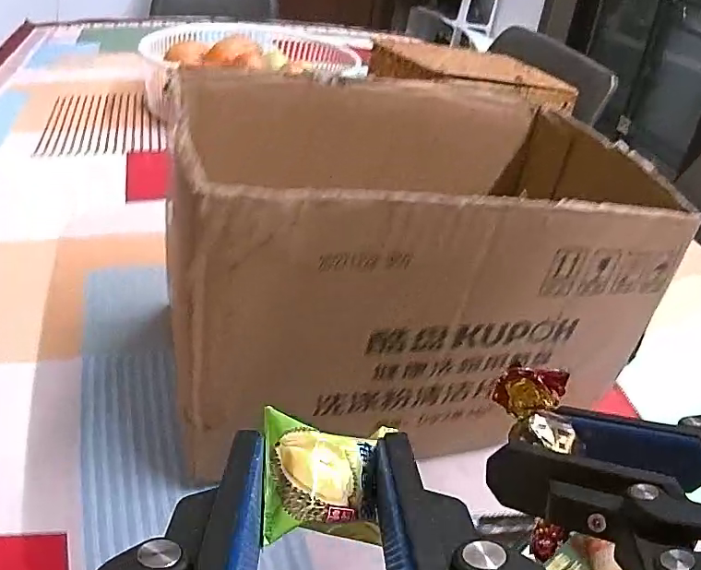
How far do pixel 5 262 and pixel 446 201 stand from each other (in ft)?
1.05

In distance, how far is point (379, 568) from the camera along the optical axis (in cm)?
23.1

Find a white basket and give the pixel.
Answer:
(233,51)

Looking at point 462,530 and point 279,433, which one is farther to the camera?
point 279,433

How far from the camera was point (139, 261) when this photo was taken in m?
0.38

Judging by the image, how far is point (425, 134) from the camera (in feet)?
1.07

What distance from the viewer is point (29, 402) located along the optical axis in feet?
0.86

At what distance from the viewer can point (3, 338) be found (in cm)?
29.4

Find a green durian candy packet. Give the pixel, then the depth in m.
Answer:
(314, 488), 0.109 m

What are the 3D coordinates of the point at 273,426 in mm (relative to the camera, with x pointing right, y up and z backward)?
(-17, -32, -123)

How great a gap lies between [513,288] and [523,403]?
6.5 centimetres

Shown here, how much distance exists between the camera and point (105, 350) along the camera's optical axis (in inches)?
11.97

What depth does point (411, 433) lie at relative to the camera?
0.850ft

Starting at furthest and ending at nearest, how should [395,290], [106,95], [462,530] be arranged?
[106,95], [395,290], [462,530]

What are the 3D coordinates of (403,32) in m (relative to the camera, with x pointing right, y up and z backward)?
(0.246, 1.128, -2.358)

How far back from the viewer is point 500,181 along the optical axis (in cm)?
36.3

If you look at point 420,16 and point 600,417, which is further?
point 420,16

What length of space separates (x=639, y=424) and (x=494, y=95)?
0.24 metres

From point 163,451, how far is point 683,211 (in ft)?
0.92
